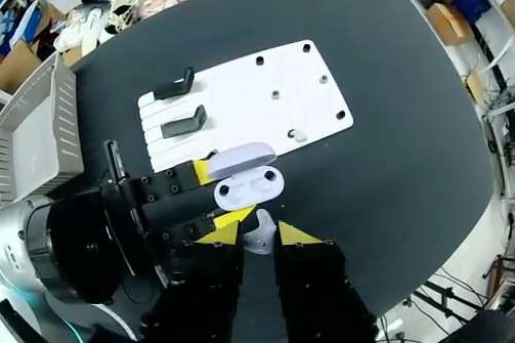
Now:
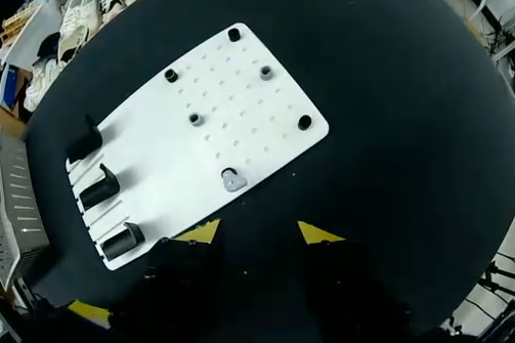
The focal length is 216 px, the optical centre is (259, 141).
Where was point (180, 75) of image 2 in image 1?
[266, 62]
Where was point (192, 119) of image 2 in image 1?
[274, 93]
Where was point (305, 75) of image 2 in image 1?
[344, 87]
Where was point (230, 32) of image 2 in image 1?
[305, 45]
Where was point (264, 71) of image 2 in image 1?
[323, 77]
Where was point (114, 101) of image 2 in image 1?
[201, 63]
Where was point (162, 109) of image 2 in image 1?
[249, 80]
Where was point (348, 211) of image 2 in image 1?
[355, 177]
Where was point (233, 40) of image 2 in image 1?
[305, 51]
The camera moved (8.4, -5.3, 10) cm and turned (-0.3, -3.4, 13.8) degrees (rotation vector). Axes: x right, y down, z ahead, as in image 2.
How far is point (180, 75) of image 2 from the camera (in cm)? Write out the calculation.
Same point in image 1: (266, 62)
Lens distortion: too large to triangulate
Depth by eye ≈ 21.3 cm
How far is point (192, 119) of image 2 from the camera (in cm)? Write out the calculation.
Same point in image 1: (274, 93)
Lens distortion: small
With the camera's turn undone = (274, 93) rotated by (0.3, 3.4, -13.8) degrees = (275, 88)
Parallax in x = 275 − 192 = 83 px
Pixels from centre = 275 − 259 = 16 px
Depth = (focal length × move right − pixels from centre × move ahead) ÷ parallax = (216 × 8.4 − 16 × 10) ÷ 83 = (1814.4 − 160) ÷ 83 = 1654.4 ÷ 83 = 19.9 cm
